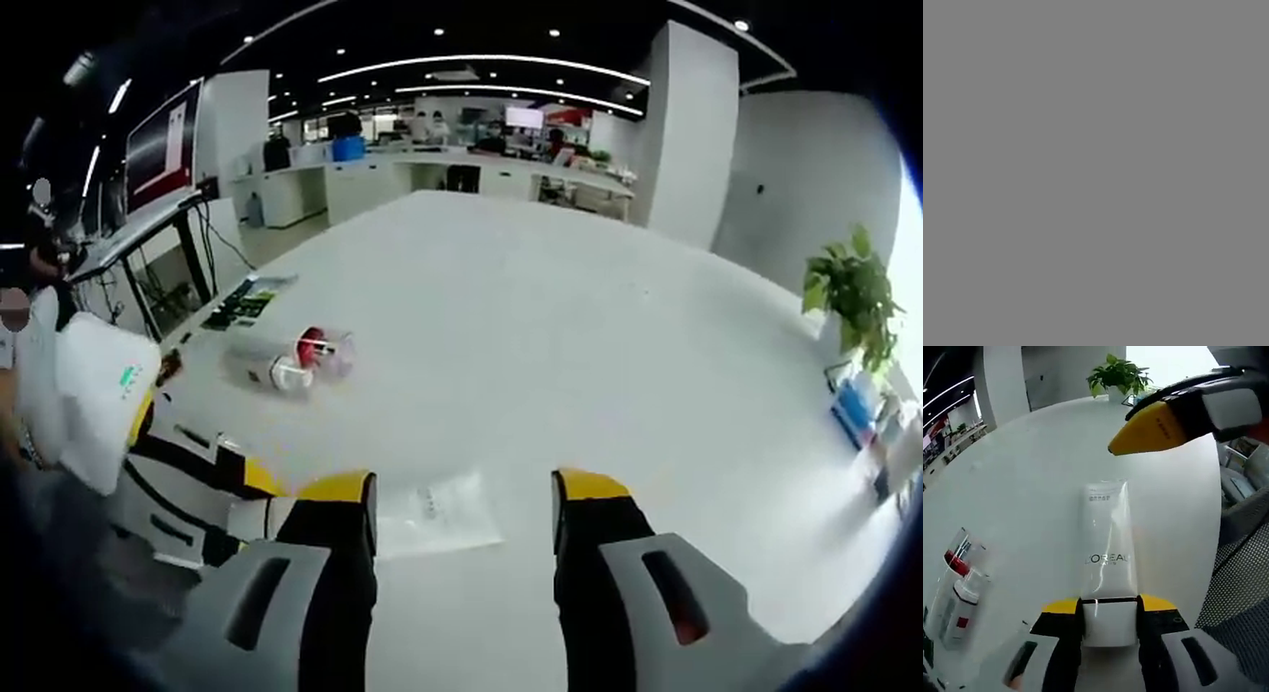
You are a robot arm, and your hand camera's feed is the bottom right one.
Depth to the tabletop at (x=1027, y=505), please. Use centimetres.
~19.9 centimetres

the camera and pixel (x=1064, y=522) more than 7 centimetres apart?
yep

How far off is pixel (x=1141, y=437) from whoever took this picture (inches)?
~2.9 inches

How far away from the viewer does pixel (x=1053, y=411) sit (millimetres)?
~688 millimetres

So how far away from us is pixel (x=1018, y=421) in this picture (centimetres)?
~67.3 centimetres

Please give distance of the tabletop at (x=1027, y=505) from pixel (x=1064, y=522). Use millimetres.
~70 millimetres

